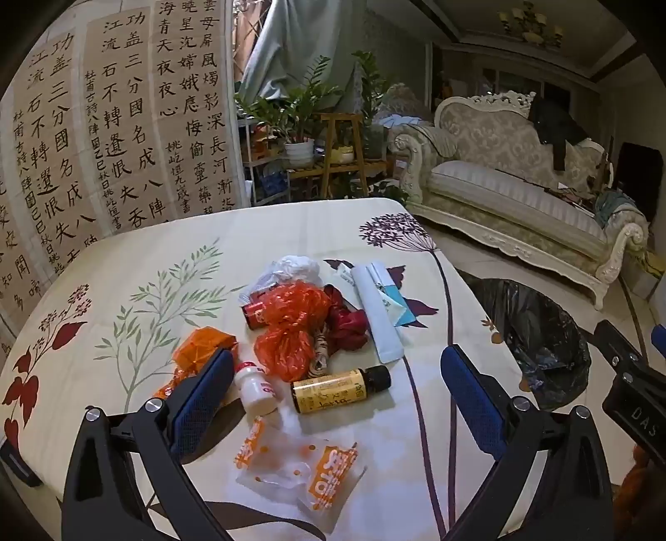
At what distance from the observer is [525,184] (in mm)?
1210

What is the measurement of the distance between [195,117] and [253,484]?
3.593ft

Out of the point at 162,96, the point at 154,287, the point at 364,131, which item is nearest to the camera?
the point at 154,287

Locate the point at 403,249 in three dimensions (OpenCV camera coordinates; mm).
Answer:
(91, -41, 335)

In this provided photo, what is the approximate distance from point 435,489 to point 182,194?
1107mm

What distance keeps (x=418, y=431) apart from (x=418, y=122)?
2769 millimetres

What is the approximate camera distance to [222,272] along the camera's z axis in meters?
0.306

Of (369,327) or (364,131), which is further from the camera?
(364,131)

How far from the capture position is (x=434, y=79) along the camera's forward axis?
3.493 meters

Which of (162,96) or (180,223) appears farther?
(162,96)

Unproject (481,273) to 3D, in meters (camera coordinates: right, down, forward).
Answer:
(0.839, -0.037, 1.302)

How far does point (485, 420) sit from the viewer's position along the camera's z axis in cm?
6.5

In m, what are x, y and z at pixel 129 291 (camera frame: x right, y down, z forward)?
(-0.296, 0.018, 0.277)

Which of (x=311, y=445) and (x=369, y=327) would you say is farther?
(x=369, y=327)

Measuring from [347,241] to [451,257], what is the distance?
1.266 metres

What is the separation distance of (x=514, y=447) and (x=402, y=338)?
17.5 centimetres

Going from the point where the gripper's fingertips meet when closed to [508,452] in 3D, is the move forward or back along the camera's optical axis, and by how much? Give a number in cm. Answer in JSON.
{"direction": "back", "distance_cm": 8.6}

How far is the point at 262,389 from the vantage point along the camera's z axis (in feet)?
0.527

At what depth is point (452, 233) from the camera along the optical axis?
1.624 m

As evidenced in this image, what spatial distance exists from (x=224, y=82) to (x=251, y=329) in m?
1.059

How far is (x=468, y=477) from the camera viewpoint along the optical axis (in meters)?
0.118

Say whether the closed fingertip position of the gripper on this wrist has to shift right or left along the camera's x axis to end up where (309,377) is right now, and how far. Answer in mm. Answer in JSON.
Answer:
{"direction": "left", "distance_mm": 20}

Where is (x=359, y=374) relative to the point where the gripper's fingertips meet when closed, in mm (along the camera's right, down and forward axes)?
(16, 32, 41)

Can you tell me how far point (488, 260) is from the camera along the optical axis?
1.387 m

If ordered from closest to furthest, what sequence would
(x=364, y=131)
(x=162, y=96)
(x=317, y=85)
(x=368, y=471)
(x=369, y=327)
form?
(x=368, y=471)
(x=369, y=327)
(x=162, y=96)
(x=317, y=85)
(x=364, y=131)

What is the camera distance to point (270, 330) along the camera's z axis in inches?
7.60

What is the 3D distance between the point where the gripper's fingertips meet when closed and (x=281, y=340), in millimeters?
71
